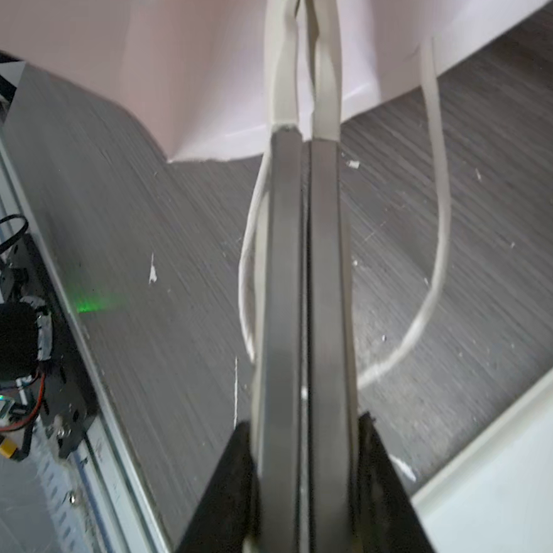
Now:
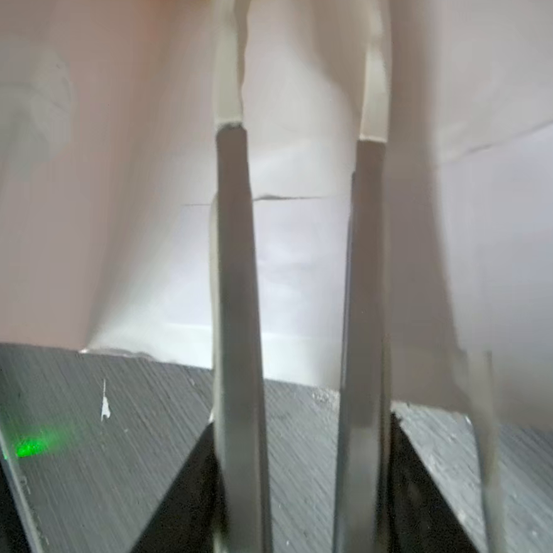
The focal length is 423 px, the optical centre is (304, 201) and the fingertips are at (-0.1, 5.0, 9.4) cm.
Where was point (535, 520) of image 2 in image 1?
[461, 346]
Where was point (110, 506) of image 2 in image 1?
[155, 346]
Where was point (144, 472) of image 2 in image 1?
[182, 321]
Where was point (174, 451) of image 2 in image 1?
[206, 306]
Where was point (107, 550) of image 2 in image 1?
[151, 378]
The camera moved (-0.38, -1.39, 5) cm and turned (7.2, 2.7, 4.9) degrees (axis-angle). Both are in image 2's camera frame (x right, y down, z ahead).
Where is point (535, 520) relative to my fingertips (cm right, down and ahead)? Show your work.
Same point in image 1: (461, 346)
Lens distortion: small
Without the rotation = (461, 346) rotated by (-7.2, -2.7, -4.9) degrees = (460, 391)
Shift in y = 391 − 520 = -129 px
Pixels from centre = 391 − 201 = 190 px
Depth = (focal length × move down − pixels from centre × move ahead) / shift = (423 × (-1.39) − 190 × 5) / (-129) = (-587.97 − 950) / (-129) = -1537.97 / (-129) = 11.9 cm
Right of the camera ≈ 6.5 cm
Down from the camera ≈ 8.4 cm
Offset = (right, down, depth) − fingertips = (6.5, 8.4, 11.9) − (-0.1, 5.0, 9.4) = (6.6, 3.4, 2.5) cm
Is that point where the fingertips would close? no
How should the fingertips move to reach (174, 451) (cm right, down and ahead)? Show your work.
Same point in image 1: (206, 306)
Lens distortion: small, but non-square pixels can throw off triangulation
Estimated depth ≈ 20.7 cm
Right of the camera ≈ -6.3 cm
Down from the camera ≈ 11.4 cm
Offset = (right, down, depth) − fingertips = (-6.3, 11.4, 20.7) − (-0.1, 5.0, 9.4) = (-6.2, 6.4, 11.3) cm
Is that point where the fingertips would close? no
